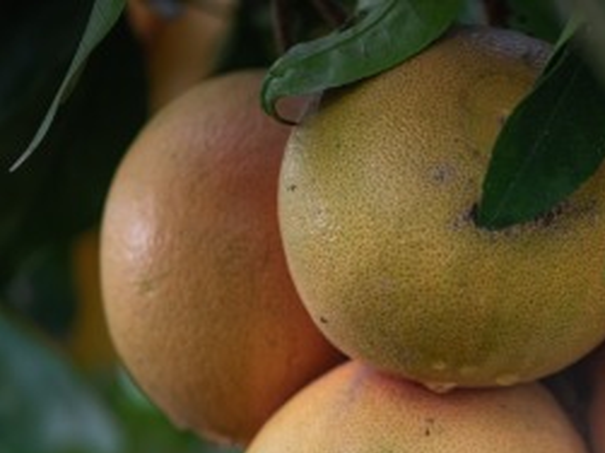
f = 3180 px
From where this photo was taken, how far away is the ripe grapefruit near [430, 237] in millimetres? Format: JSON Answer: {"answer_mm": 929}
How much is the distance from the ripe grapefruit near [430, 237] to the grapefruit cluster near [449, 384] in millimetres? Format: JSON Answer: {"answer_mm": 58}
Can you tell how far the grapefruit cluster near [449, 384] is from the camera in millimetres? Format: JSON Answer: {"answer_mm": 968}
